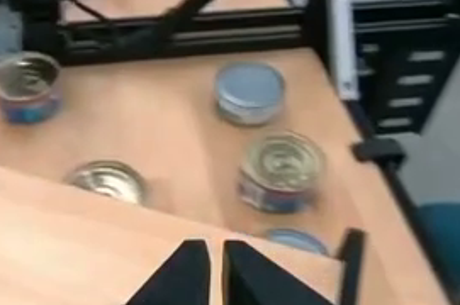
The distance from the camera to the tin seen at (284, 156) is 57.0 centimeters.
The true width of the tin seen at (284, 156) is 7.6 centimeters.
